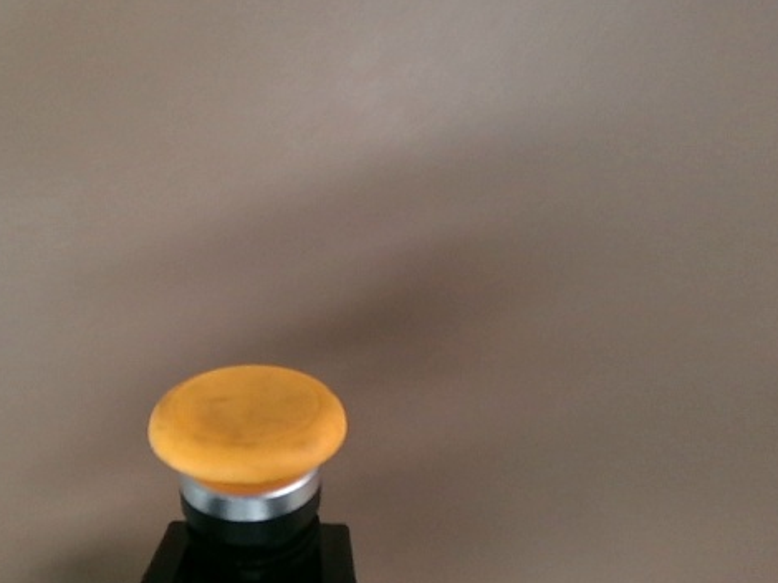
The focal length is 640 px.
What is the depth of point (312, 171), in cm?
41.9
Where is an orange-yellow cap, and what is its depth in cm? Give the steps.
Pixel: (250, 428)
Endpoints: (149, 429), (345, 429)
Size in the image = 345 - 149 = 196 px
Real size ≈ 4.0 cm
Distance from the camera = focal length * real size / size in the image = 640 * 4.0 / 196 = 13.1 cm
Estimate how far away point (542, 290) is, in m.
0.423
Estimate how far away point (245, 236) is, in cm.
43.9
